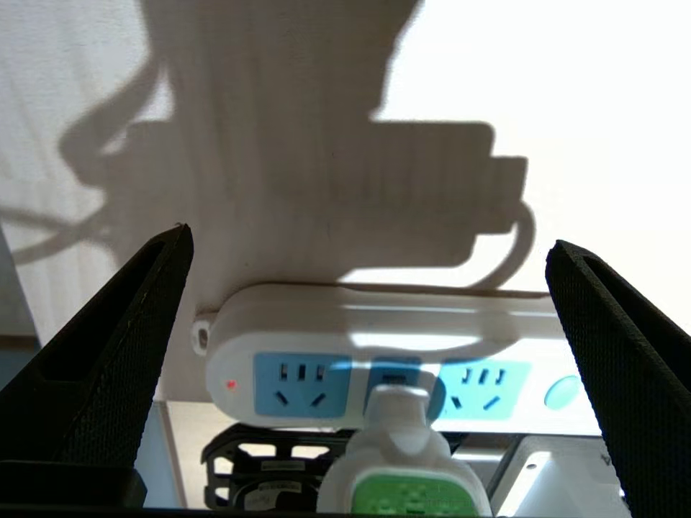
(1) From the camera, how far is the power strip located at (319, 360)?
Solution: Approx. 162 millimeters
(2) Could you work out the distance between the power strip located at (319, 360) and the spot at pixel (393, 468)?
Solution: Approx. 44 millimeters
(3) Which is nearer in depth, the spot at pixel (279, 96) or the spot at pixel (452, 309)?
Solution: The spot at pixel (279, 96)
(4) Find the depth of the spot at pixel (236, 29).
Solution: Approx. 133 millimeters
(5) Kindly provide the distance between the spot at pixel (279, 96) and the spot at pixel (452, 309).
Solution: Approx. 96 millimeters
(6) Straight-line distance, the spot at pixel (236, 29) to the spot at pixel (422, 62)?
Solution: Approx. 55 millimeters
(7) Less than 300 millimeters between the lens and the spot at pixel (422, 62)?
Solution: Yep
